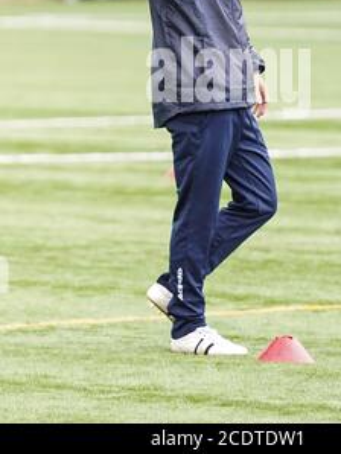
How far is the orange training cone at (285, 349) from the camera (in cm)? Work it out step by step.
Endpoints: (257, 358), (313, 360)
Real size ≈ 20.7 cm
Size in the image = √((313 - 257)² + (360 - 358)²) = 56 px
Focal length ≈ 2430 px
Depth = focal length · real size / size in the image = 2430 · 20.7 / 56 = 898.2 cm
